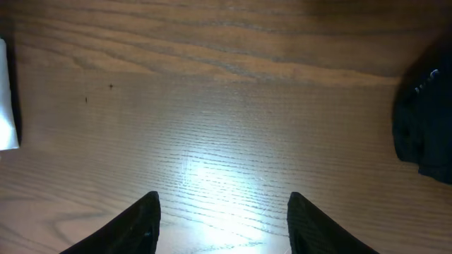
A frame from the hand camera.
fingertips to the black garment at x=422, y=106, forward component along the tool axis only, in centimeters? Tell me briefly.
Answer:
Roughly 9.3cm.
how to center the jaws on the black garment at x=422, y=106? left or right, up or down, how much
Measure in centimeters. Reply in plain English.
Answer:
Needs 15.1cm right and 1.3cm up to point at the black garment at x=422, y=106.
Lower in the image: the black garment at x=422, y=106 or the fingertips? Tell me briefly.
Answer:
In the image, the fingertips appear lower than the black garment at x=422, y=106.
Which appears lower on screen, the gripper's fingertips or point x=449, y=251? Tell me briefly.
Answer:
In the photo, point x=449, y=251 appears lower than the gripper's fingertips.
